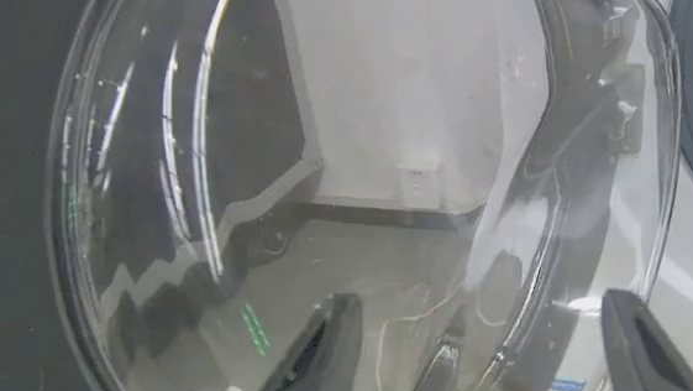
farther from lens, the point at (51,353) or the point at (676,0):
The point at (676,0)
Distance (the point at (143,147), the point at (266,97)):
0.043 m
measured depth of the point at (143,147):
0.205 m
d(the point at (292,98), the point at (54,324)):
0.104 m
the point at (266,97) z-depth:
0.222 m
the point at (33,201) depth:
0.199 m
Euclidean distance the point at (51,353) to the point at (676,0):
0.438 m
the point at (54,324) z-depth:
0.206 m
